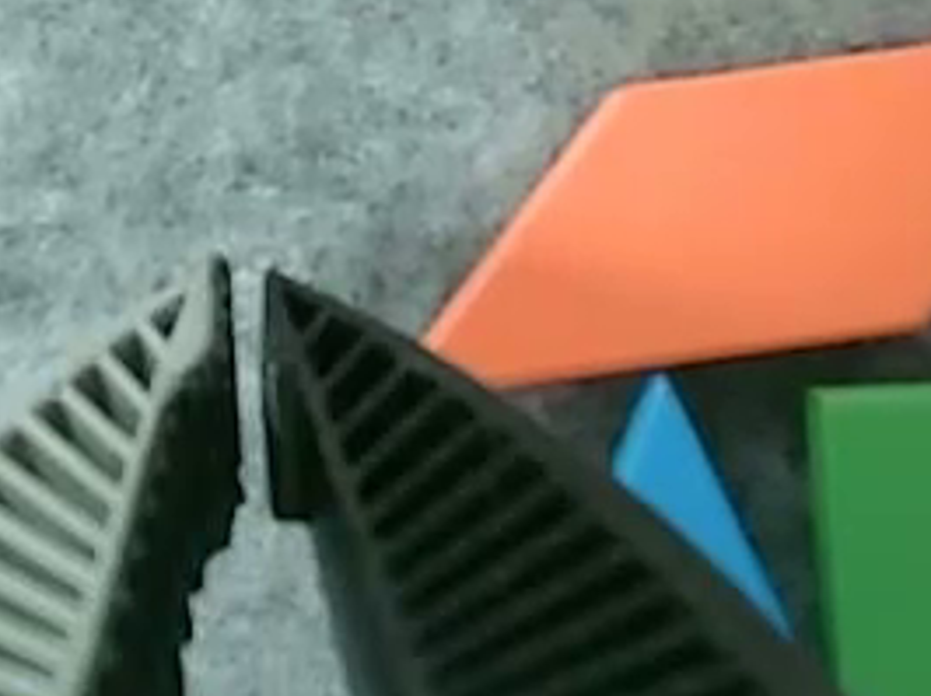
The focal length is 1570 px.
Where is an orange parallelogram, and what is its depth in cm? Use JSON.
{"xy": [764, 208], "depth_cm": 13.6}
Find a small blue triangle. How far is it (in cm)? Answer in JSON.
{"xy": [663, 463], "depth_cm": 13.5}
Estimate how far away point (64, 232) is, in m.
0.154
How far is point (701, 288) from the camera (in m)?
0.135
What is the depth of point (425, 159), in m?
0.151
